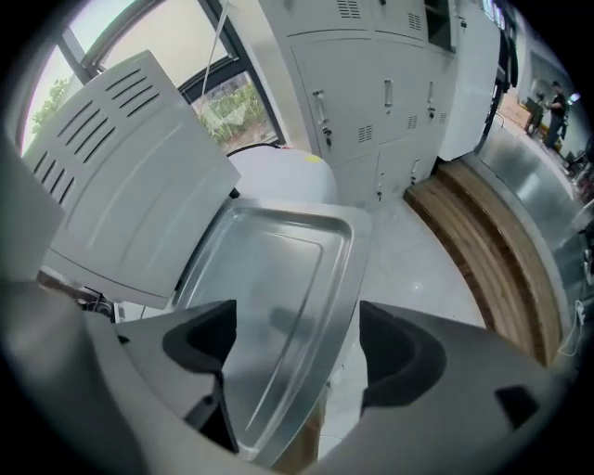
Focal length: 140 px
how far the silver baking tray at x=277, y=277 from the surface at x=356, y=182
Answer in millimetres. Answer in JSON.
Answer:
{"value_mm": 675}
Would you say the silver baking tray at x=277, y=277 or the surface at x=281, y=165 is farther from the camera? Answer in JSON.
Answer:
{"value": "surface at x=281, y=165"}
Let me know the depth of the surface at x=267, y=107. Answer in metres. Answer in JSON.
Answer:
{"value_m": 0.777}
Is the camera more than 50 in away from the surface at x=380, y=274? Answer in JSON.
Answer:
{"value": false}
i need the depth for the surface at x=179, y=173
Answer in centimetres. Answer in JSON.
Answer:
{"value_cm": 14.0}
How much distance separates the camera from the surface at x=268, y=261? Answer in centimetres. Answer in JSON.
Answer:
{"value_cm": 15.7}
